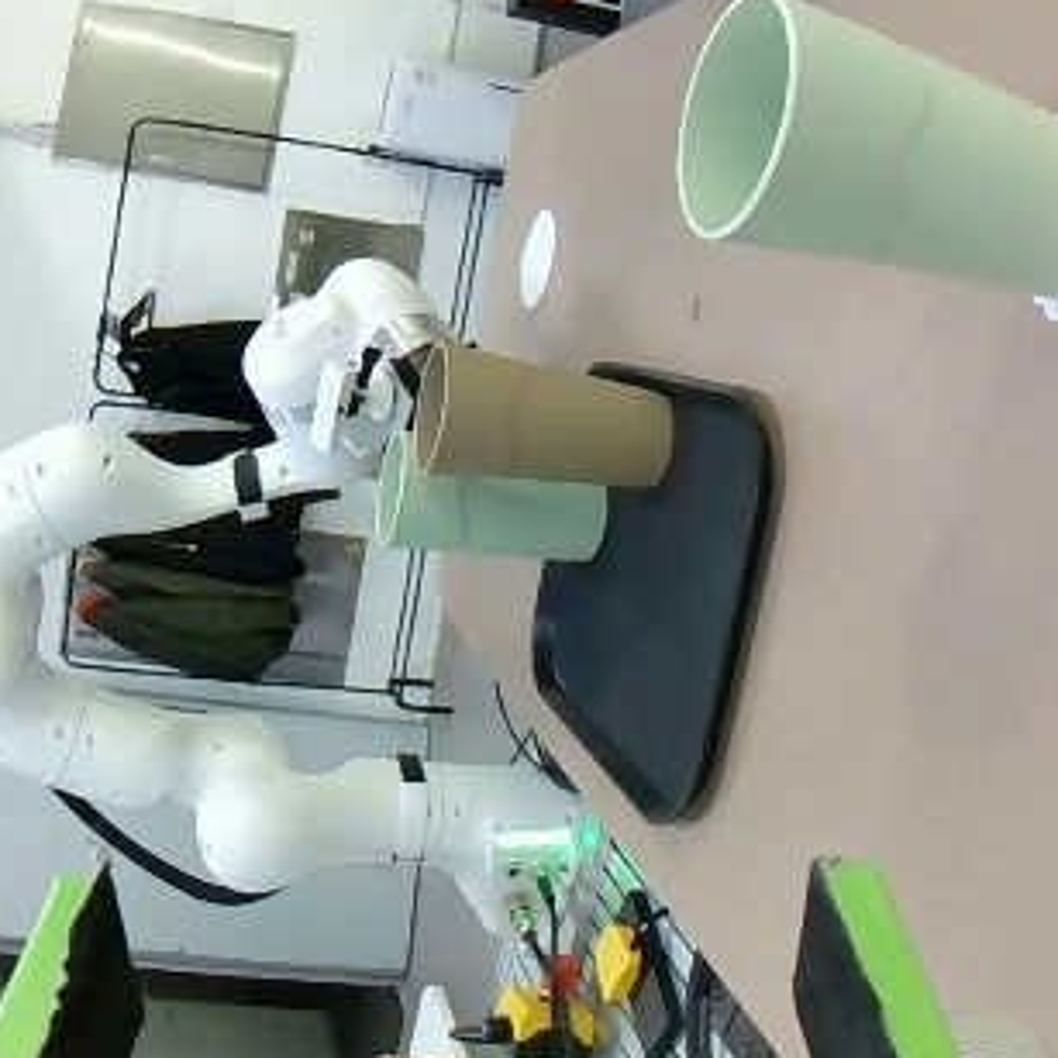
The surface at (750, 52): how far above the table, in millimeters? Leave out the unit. 147
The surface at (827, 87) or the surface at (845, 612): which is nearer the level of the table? surface at (845, 612)
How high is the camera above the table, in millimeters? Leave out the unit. 330
